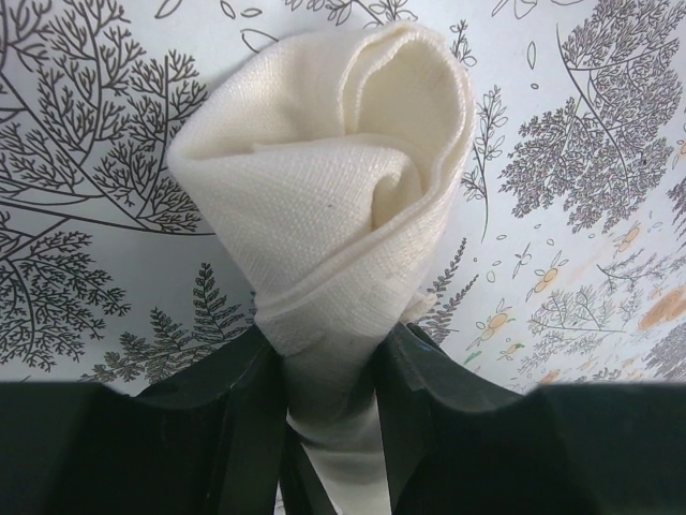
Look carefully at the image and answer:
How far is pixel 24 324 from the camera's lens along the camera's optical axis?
111 mm

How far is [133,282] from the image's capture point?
0.386ft

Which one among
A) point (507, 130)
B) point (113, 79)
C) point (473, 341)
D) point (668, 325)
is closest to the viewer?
point (113, 79)

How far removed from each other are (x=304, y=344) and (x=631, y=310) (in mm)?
309

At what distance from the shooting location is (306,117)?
10.6 cm

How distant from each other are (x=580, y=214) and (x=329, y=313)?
15.8cm

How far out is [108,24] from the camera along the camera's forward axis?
0.082m

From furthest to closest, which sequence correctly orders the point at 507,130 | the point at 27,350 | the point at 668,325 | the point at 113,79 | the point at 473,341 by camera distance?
the point at 668,325 → the point at 473,341 → the point at 507,130 → the point at 27,350 → the point at 113,79

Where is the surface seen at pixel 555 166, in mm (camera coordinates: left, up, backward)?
(-90, 38, -170)

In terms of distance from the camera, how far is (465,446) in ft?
0.163

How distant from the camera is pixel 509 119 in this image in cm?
14.4

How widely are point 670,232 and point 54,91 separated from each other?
1.044 feet

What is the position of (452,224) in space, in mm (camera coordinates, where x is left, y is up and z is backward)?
(-46, 14, -163)

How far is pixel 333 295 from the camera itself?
0.100 m

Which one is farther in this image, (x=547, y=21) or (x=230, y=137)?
(x=547, y=21)

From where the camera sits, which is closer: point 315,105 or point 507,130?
point 315,105

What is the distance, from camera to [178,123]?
98 mm

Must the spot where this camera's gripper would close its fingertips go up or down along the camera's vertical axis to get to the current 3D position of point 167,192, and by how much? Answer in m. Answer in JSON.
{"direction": "up", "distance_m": 0.036}

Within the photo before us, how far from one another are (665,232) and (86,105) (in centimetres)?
30.6

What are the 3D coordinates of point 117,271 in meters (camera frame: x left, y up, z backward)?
(0.059, -0.003, -0.114)

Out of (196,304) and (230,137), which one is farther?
(196,304)

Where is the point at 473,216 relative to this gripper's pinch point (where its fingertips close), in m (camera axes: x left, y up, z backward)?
(-0.056, 0.036, -0.016)

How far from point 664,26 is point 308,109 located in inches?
5.55

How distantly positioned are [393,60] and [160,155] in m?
0.064

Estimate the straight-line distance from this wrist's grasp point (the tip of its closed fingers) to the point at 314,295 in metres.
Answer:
0.051

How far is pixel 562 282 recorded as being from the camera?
0.234 meters

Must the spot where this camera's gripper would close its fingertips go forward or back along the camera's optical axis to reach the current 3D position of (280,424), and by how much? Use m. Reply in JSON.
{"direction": "back", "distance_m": 0.035}
